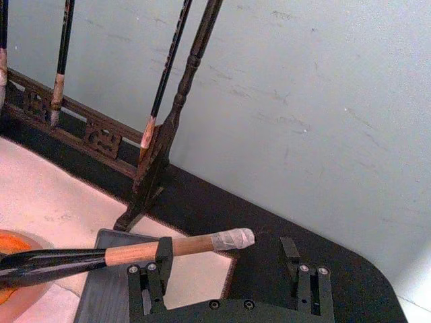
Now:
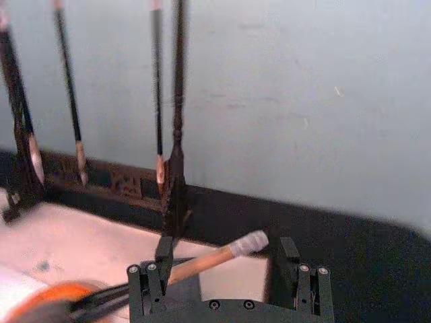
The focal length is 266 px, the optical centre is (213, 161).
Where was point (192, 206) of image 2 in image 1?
[165, 183]
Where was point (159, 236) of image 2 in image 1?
[123, 206]
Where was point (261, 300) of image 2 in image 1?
[218, 301]
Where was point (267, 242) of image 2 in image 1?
[253, 241]
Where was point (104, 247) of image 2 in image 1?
[56, 201]
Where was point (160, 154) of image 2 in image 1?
[154, 116]
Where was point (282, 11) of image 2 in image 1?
[320, 10]
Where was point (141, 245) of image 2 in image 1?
[100, 211]
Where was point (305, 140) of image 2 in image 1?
[298, 150]
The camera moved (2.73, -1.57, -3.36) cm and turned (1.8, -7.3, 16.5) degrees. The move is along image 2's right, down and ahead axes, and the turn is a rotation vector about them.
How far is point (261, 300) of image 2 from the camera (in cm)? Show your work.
Match in image 1: (218, 301)
Lens distortion: small
With the camera's turn undone = (218, 301) rotated by (-1.8, 7.3, -16.5) degrees = (295, 302)
Shift in x = 295 - 261 = 34 px
Pixels from centre = 295 - 213 = 82 px
Depth = (focal length * move right - pixels from centre * move ahead) / shift = (266 * 2.73 - 82 * (-3.36)) / 34 = (726.18 - (-275.52)) / 34 = 1001.7 / 34 = 29.5 cm
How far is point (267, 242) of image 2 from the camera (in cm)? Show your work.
Match in image 1: (253, 241)
Lens distortion: small
With the camera's turn undone = (253, 241) rotated by (-1.8, 7.3, -16.5) degrees = (312, 233)
Shift in x = 312 - 267 = 45 px
Pixels from centre = 312 - 213 = 99 px
Depth = (focal length * move right - pixels from centre * move ahead) / shift = (266 * 2.73 - 99 * (-3.36)) / 45 = (726.18 - (-332.64)) / 45 = 1058.82 / 45 = 23.5 cm
